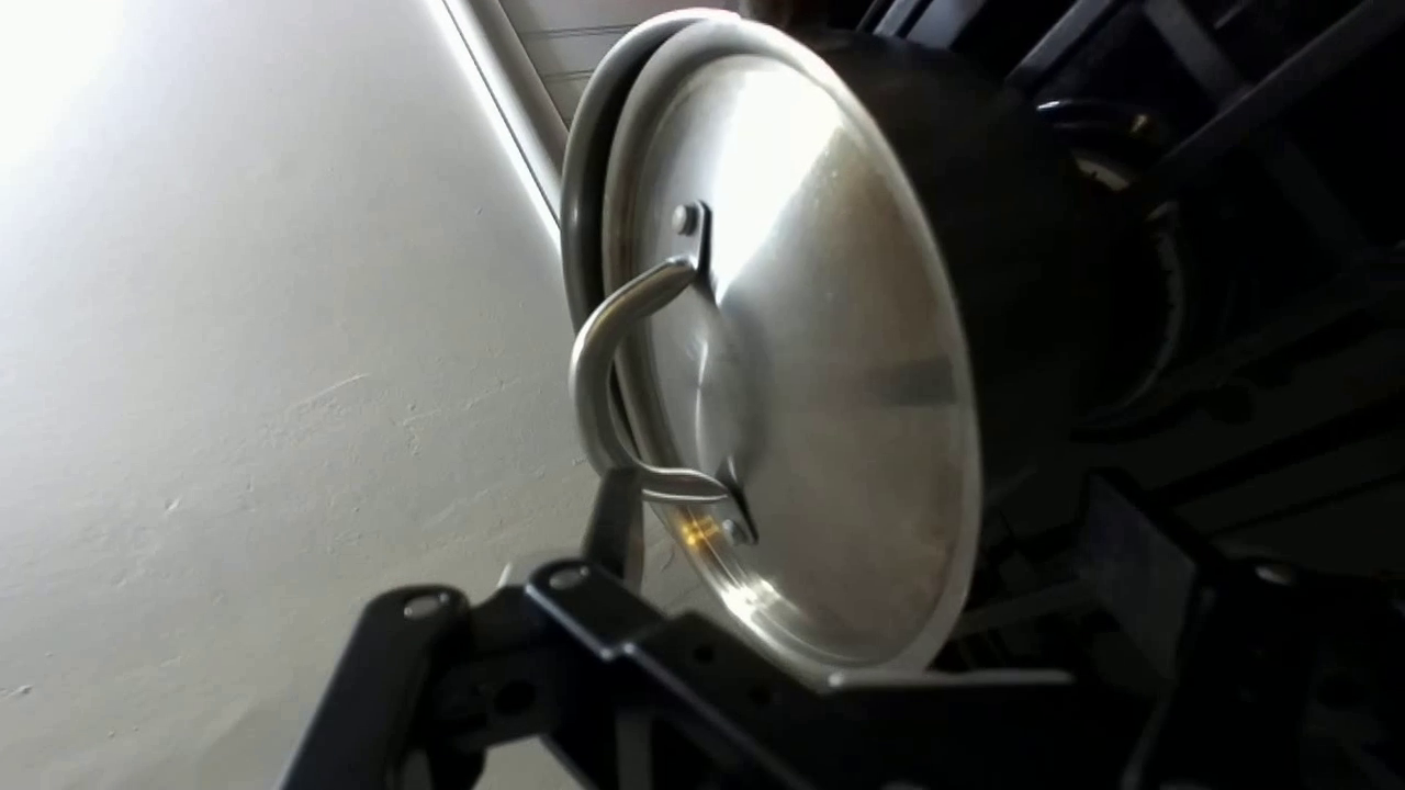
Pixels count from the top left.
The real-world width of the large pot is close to 18.2 cm.
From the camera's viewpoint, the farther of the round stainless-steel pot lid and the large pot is the round stainless-steel pot lid.
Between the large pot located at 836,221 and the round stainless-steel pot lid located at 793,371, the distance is 5.0 cm.
